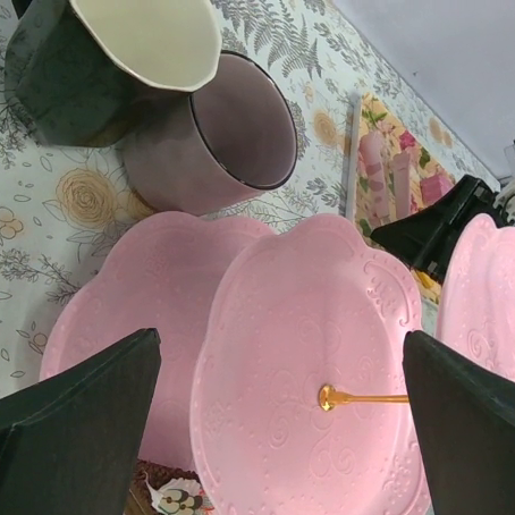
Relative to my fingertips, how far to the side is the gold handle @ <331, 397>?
Close to 2.5 cm to the right.
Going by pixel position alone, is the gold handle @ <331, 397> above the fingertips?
No.
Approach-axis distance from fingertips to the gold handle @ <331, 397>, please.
Still 3.9 cm.
